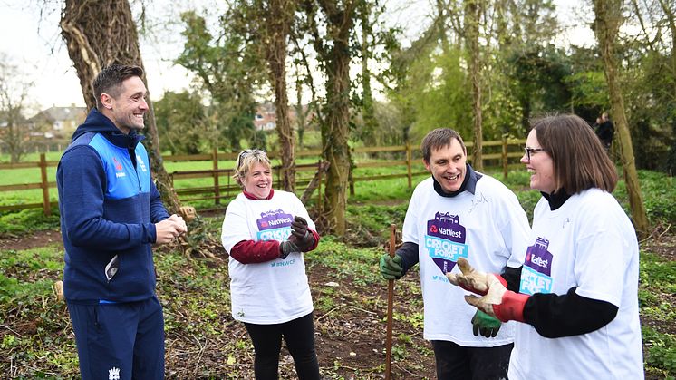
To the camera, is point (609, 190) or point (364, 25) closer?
point (609, 190)

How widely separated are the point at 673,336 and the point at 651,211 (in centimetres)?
731

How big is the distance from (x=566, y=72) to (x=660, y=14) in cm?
887

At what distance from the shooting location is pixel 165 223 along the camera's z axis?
104 inches

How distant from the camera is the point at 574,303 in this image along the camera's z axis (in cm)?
180

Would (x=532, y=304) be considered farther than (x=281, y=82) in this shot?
No

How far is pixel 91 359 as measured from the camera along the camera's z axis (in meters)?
2.53

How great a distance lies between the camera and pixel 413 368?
4.39 metres

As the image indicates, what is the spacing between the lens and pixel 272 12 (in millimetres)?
8664

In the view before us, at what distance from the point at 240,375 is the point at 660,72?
474 inches

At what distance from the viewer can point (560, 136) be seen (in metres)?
1.96

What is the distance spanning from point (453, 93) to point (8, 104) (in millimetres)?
18725

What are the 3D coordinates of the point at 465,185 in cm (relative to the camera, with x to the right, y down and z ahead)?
(65, -2, 284)

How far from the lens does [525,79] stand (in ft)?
71.1

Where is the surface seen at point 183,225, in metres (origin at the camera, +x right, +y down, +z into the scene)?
(-0.76, 0.17, 2.72)

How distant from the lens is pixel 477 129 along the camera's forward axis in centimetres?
1177

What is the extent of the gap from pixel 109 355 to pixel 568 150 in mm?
2149

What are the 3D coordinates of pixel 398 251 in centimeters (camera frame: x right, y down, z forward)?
(35, 36, 321)

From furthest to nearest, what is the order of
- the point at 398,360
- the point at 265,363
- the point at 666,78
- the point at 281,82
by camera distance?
the point at 666,78 > the point at 281,82 > the point at 398,360 > the point at 265,363

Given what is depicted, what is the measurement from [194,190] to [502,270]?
40.7ft

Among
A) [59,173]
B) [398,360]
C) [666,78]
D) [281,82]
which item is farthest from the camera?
[666,78]

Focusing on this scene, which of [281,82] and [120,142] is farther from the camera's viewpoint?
[281,82]

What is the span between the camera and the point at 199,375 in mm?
4074
